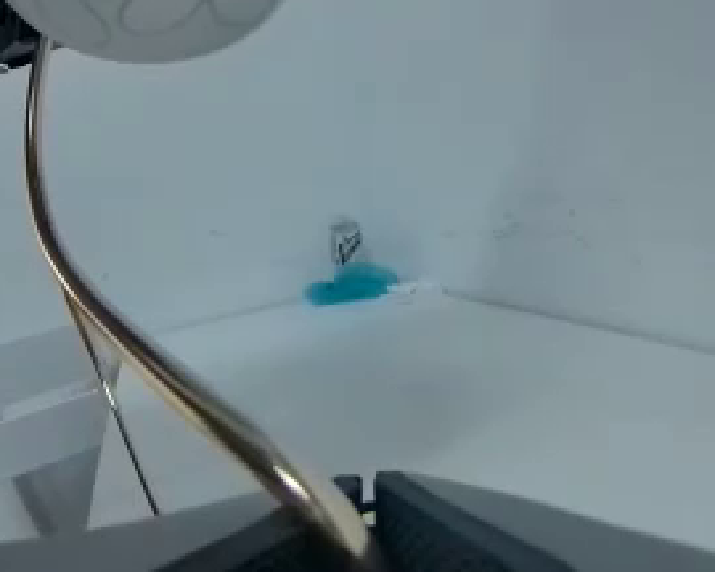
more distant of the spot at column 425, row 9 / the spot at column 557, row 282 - The spot at column 425, row 9
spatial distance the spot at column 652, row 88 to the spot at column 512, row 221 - 28.4 cm
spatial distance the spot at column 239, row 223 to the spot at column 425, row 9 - 56.5 cm
